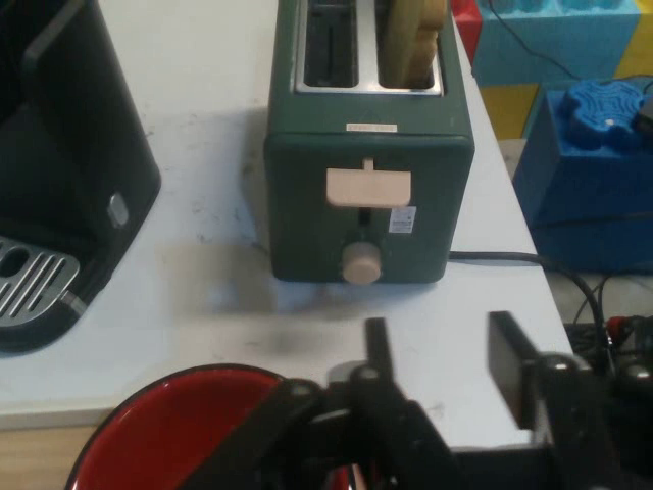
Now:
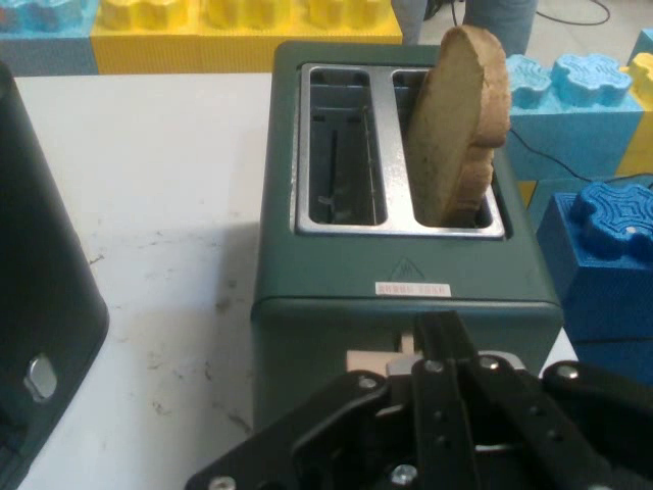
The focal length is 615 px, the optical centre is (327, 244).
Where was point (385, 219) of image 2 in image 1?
[357, 83]
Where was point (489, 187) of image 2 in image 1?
[434, 60]
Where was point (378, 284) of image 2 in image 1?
[348, 124]
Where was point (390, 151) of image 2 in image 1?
[365, 35]
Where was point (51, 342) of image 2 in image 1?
[123, 185]
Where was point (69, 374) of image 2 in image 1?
[136, 211]
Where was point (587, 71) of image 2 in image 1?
out of view
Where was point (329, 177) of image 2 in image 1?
[327, 63]
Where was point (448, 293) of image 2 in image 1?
[395, 130]
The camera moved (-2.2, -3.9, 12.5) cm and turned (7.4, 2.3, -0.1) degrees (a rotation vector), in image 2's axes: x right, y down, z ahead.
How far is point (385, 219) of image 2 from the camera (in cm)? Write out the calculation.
In image 1: (357, 83)
Lens distortion: small
Corrected for the turn = (357, 83) rotated by (-7.4, -2.3, 0.1) degrees = (332, 166)
Disparity in x = 332 - 385 = -53 px
Pixels from centre = 332 - 327 = 5 px
Depth = (focal length · move right - pixels from centre · move ahead) / disparity = (615 · (-2.2) - 5 · 12.5) / (-53) = (-1353 - 62.5) / (-53) = -1415.5 / (-53) = 26.7 cm
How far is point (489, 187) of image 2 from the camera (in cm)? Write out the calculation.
In image 1: (434, 60)
Lens distortion: small
Corrected for the turn = (434, 60) rotated by (-7.4, -2.3, 0.1) degrees = (406, 145)
Disparity in x = 406 - 489 = -83 px
Pixels from centre = 406 - 327 = 79 px
Depth = (focal length · move right - pixels from centre · move ahead) / disparity = (615 · (-2.2) - 79 · 12.5) / (-83) = (-1353 - 987.5) / (-83) = -2340.5 / (-83) = 28.2 cm
